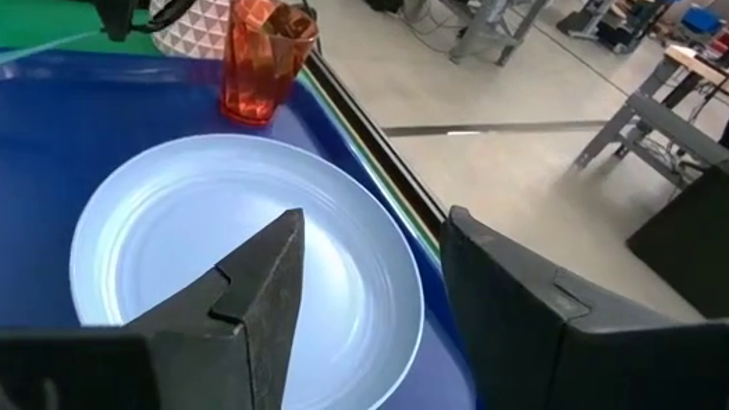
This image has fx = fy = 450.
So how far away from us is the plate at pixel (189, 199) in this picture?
0.368 meters.
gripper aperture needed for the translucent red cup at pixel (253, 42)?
0.077 meters.
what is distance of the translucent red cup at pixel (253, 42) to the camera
0.429 meters.
